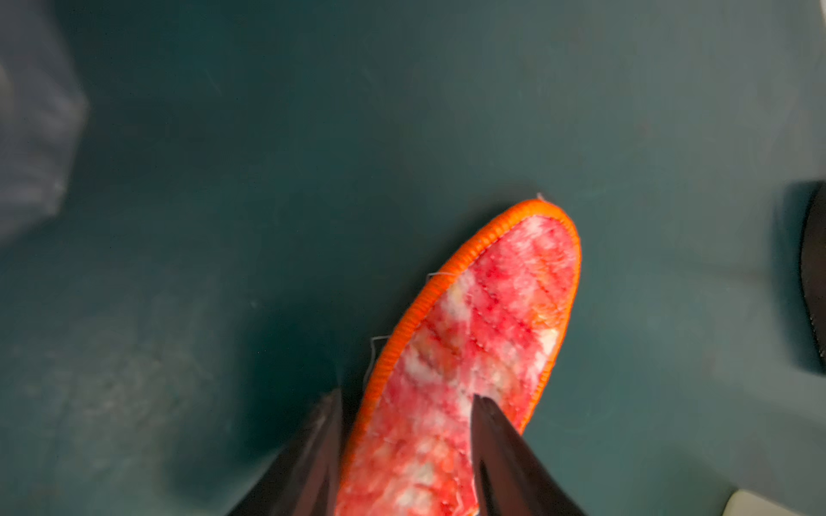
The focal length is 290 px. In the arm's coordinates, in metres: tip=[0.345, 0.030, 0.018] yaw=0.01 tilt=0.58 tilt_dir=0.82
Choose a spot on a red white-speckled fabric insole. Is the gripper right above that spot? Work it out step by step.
Red white-speckled fabric insole: pixel (483, 342)
Spot straight below the gripper: (409, 413)
Offset right in the picture: about 0.029 m
Offset up in the picture: about 0.018 m
Picture right, in the arm's axes = (cos(yaw), sin(yaw)) = (cos(0.01), sin(0.01)) = (1.000, 0.010)
Picture up, in the arm's axes = (-sin(yaw), cos(yaw)) = (-0.010, 1.000)
Move = offset right * picture right + offset up * picture up = 0.029 * (1.000, 0.010) + 0.018 * (-0.010, 1.000) = (0.029, 0.018) m
Target = tip + move = (0.345, 0.030) + (0.029, 0.018) = (0.374, 0.048) m
Length of the move = sqrt(0.029^2 + 0.018^2) = 0.034 m
Lined up (within 0.02 m)? 0.034 >= 0.02, so no
